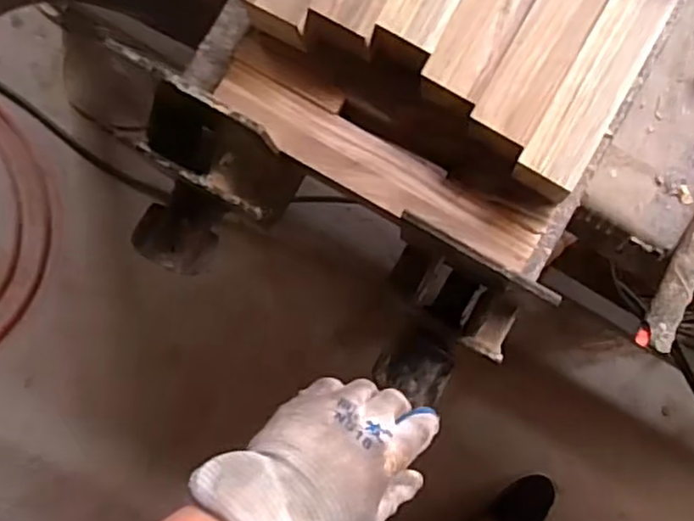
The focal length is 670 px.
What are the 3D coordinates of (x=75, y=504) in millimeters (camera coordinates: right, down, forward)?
(-459, 432, 1274)

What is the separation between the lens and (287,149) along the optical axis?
50.4 cm

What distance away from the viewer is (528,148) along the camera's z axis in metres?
0.444

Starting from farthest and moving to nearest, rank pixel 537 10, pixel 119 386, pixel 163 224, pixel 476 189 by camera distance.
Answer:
pixel 119 386
pixel 163 224
pixel 476 189
pixel 537 10

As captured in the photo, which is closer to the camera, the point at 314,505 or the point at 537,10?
the point at 314,505

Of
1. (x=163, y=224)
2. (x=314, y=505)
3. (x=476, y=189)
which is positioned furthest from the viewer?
(x=163, y=224)

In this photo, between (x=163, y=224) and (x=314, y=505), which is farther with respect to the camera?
(x=163, y=224)

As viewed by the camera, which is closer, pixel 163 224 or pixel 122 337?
pixel 163 224

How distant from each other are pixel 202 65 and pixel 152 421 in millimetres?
900

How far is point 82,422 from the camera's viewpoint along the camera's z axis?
1.311 metres

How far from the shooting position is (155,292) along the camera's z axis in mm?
1327

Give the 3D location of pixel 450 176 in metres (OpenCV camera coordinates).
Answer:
(0.080, -0.062, 0.506)

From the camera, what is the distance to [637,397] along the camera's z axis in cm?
128.6

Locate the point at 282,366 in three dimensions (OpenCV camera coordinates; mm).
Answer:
(-112, 206, 1319)

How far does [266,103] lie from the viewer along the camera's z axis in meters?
0.508

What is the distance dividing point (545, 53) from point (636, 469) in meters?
1.086

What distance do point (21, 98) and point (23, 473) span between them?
674 mm

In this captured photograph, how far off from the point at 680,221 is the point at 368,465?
13.95 inches

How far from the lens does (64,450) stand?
4.267 ft

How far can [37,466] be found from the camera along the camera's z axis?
4.255 feet

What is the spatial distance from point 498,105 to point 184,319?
0.987 metres

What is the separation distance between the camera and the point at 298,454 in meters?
0.422

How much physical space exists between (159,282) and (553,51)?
101.4cm
